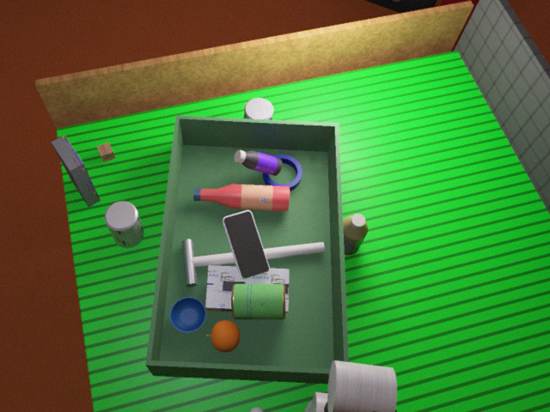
depth of the bottle @ (247, 196)
Report lengths in metres.

approximately 1.32 meters

Is it more than 0.7 meters from the camera to the can @ (124, 224)?

yes

Find the real distance, not the image one, between the can @ (124, 224) and the bottle @ (247, 196). Report lengths in metres.

approximately 0.30 meters

Give me the range from the camera to the point at (331, 287). Report lengths in metres.

approximately 1.29 meters

Give the depth of the point at (283, 261) relative to the camera. Report lengths in metres.

approximately 1.31 meters

Please report the distance between the lens and the point at (184, 323). Report lengths in metres.

approximately 1.22 meters

Let me know the depth of the point at (241, 124). Report lengths in metres.

approximately 1.35 meters

How far from the camera would you say the point at (477, 332) is, in metres?

approximately 1.27 meters

